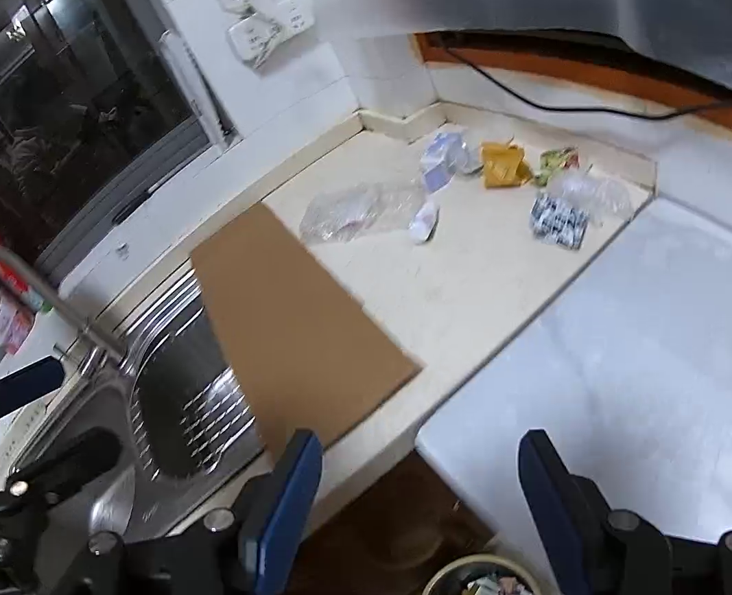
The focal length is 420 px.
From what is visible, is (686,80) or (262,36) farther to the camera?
(262,36)

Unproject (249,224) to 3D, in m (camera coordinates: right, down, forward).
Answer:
(-0.198, -0.124, 0.682)

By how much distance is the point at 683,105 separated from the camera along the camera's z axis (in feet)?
0.94

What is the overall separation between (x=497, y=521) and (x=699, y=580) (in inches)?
9.52

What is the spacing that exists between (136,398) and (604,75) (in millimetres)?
735

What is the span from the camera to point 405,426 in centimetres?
34.1

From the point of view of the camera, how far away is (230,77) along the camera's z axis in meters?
0.61

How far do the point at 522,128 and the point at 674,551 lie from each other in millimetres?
584

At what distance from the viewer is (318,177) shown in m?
0.71

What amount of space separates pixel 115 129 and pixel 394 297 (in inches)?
25.72

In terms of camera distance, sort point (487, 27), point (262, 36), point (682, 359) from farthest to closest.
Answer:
point (262, 36) > point (487, 27) > point (682, 359)

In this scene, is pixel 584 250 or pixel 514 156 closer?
pixel 584 250

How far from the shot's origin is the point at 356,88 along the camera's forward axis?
2.362ft

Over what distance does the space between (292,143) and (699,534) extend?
797 mm

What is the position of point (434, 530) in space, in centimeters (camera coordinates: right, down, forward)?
(10.0, 36.6, 58.0)

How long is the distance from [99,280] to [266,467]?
1.705 feet

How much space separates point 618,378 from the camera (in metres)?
0.29

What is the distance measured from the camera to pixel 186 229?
70.5 cm

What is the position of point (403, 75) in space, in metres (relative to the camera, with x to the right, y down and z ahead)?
(0.051, -0.361, 0.611)

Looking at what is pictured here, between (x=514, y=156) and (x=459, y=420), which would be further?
(x=514, y=156)

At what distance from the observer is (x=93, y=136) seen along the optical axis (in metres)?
0.64

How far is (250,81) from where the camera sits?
2.081ft

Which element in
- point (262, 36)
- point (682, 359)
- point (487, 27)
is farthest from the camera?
point (262, 36)
